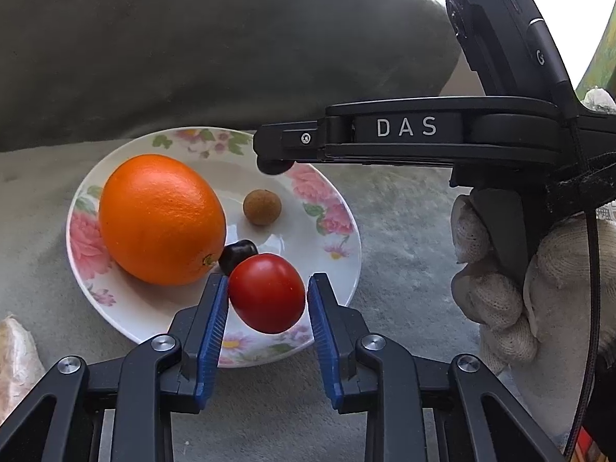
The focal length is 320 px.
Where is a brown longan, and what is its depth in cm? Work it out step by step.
Location: (261, 207)
Endpoints: (242, 206), (281, 210)
Size in the image = √((281 - 242)² + (210 - 206)²) = 39 px
Actual size ≈ 2.7 cm
Depth = focal length · actual size / size in the image = 320 · 2.7 / 39 = 22.2 cm
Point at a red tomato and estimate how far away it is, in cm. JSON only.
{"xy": [267, 294], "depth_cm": 11.5}
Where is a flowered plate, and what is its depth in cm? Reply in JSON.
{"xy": [326, 229], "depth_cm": 21.2}
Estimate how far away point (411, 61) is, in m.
0.345
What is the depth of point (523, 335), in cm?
9.4
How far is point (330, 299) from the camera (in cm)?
10.2
